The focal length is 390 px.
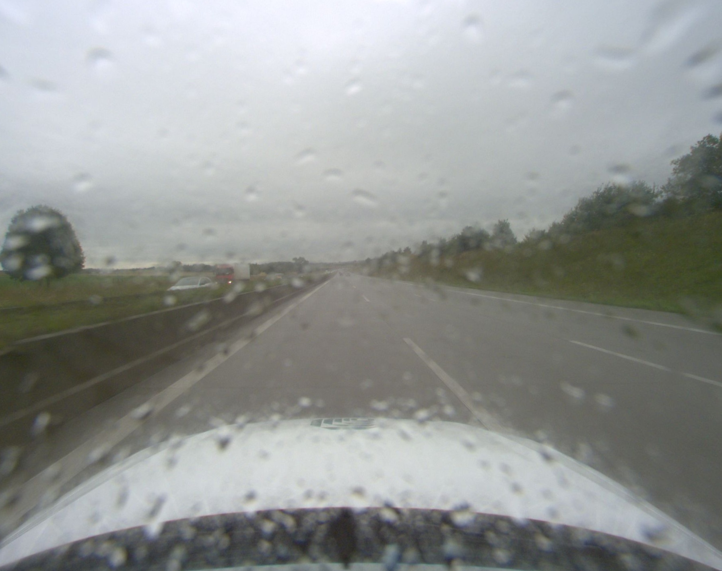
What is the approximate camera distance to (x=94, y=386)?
14.5 feet

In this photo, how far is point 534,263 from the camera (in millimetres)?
39148

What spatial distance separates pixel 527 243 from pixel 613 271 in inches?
1009

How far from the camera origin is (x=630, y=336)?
9.25 metres

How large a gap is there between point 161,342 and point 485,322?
8.61 meters

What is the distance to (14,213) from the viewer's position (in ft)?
129

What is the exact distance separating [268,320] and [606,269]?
23.9 m

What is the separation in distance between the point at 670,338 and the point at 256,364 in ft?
28.8

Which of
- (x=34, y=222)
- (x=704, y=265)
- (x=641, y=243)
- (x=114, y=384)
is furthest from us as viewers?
(x=34, y=222)

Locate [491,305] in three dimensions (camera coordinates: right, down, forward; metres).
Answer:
(5.61, 0.82, 17.45)

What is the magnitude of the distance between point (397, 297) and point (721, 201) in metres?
23.1

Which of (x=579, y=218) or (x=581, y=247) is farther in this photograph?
(x=579, y=218)

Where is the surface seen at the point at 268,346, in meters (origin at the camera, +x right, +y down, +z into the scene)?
(-1.98, 1.26, 8.12)

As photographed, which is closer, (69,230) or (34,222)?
(34,222)

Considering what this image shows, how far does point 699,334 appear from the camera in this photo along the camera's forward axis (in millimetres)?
9536

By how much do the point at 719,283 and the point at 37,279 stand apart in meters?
61.5

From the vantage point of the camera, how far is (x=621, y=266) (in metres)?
25.7

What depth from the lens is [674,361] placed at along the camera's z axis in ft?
22.1

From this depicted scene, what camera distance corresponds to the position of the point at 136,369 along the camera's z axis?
5.40 m

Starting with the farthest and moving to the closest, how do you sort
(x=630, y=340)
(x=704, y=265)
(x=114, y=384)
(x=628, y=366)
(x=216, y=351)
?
(x=704, y=265) → (x=630, y=340) → (x=216, y=351) → (x=628, y=366) → (x=114, y=384)

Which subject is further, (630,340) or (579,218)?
(579,218)

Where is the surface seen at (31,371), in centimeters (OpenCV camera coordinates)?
(-322, 83, 364)

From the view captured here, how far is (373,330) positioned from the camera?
1017 centimetres
